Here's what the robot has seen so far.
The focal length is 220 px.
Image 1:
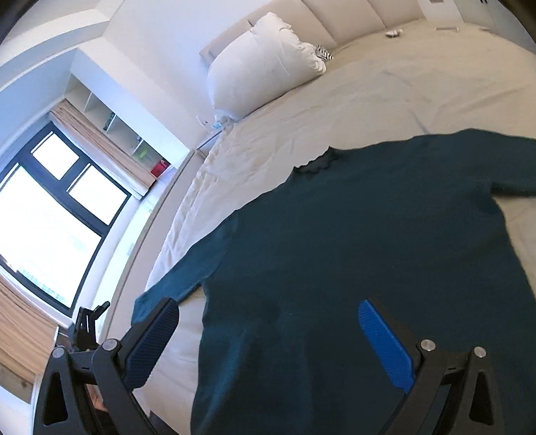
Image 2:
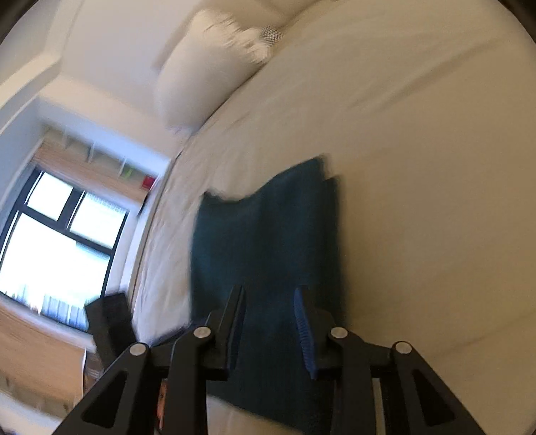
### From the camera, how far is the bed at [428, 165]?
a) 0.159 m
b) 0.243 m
a

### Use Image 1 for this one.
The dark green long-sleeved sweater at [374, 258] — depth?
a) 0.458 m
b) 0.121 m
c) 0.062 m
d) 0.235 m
d

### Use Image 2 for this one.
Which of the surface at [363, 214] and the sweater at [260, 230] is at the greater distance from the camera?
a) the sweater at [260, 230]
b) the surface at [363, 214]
a

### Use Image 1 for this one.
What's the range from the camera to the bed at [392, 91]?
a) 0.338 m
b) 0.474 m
b

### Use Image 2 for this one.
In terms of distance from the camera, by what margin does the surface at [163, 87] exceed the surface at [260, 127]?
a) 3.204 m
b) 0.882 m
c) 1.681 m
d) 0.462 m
d

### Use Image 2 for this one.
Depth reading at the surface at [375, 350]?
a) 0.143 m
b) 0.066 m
b

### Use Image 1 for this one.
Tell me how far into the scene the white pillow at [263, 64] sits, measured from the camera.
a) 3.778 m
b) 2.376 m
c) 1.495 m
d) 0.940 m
d

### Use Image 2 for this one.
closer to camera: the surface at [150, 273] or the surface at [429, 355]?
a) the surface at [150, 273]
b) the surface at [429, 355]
b

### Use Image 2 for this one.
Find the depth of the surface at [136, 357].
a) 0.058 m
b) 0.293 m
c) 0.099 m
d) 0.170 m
a

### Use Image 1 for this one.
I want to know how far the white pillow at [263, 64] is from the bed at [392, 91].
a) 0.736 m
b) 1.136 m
a

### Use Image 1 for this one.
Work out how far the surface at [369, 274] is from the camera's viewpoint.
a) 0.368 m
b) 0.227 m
b

